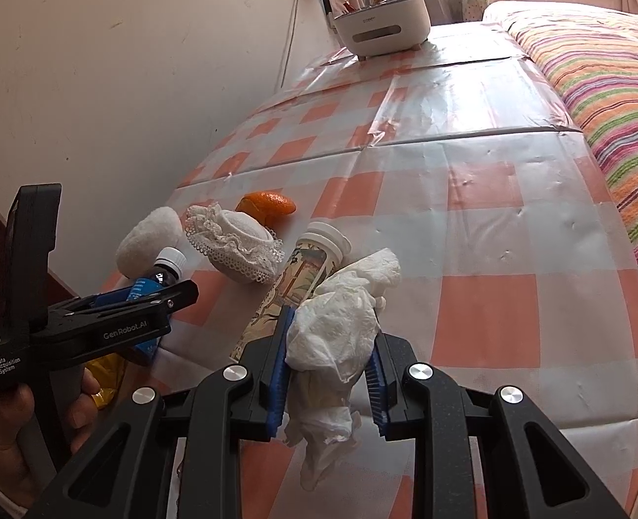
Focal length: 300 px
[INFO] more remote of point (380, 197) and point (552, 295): point (380, 197)
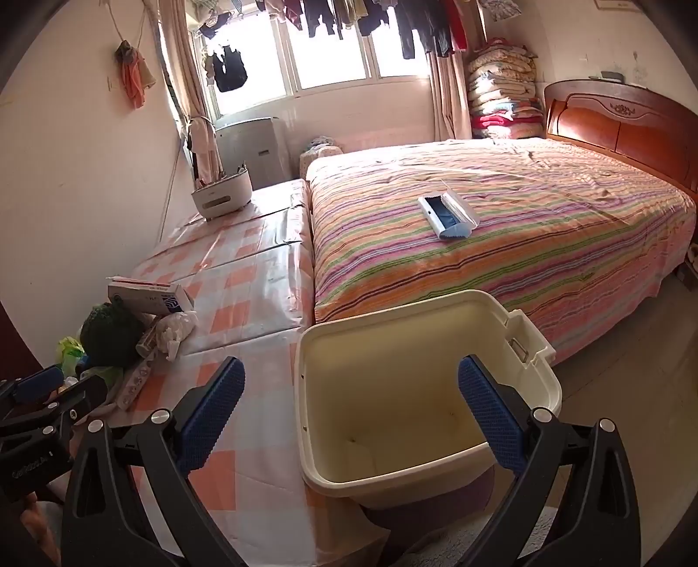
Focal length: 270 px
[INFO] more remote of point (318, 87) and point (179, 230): point (318, 87)
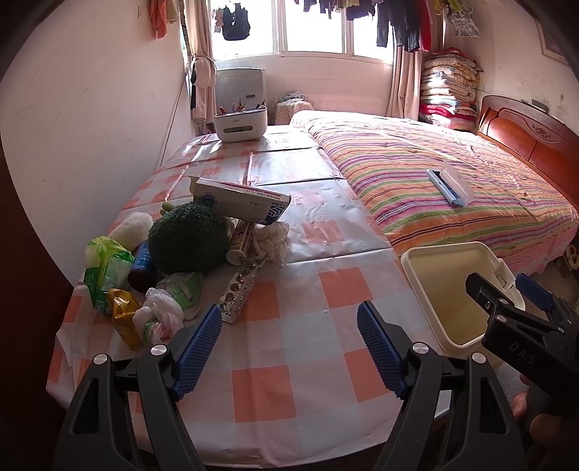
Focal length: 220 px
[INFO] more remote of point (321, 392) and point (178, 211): point (178, 211)
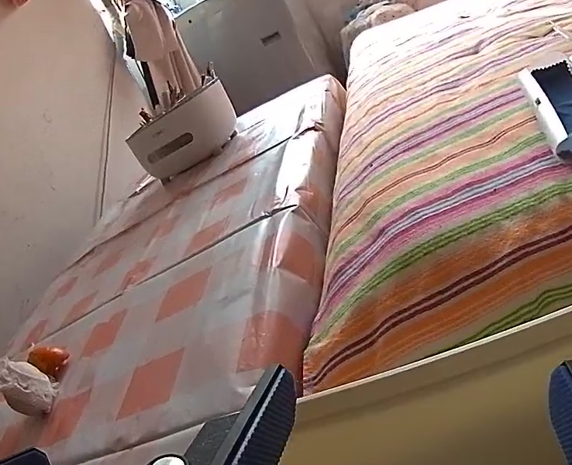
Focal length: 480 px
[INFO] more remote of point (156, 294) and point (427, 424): point (156, 294)
